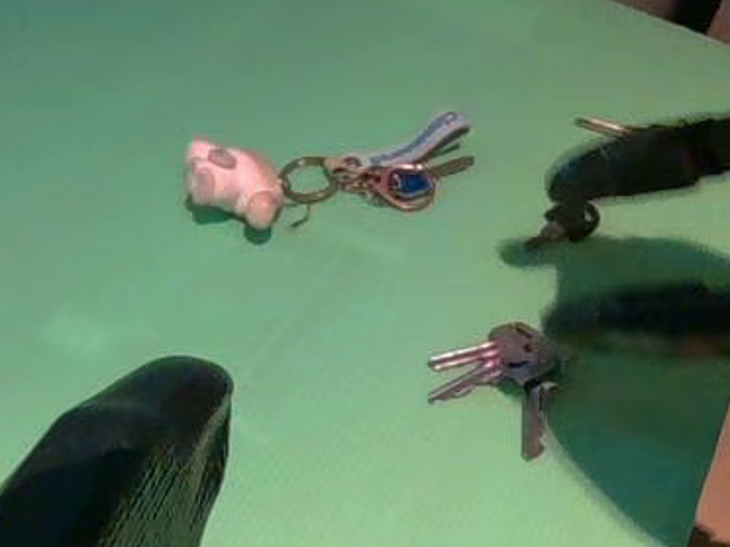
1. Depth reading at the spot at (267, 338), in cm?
~30.7 cm.
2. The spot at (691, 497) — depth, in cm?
~27.9 cm.
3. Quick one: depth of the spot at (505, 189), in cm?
~37.3 cm.
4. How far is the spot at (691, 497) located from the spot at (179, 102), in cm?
~28.6 cm.
